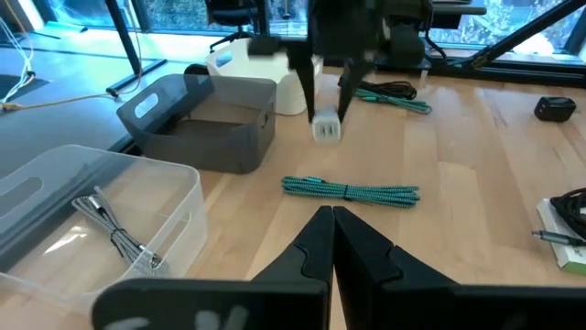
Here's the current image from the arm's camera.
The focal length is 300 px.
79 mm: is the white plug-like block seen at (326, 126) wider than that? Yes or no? no
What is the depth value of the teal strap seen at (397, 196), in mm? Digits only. 353
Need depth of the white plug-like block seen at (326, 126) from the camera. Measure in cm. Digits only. 35.3
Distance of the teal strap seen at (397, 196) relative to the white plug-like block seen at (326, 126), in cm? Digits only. 11.9
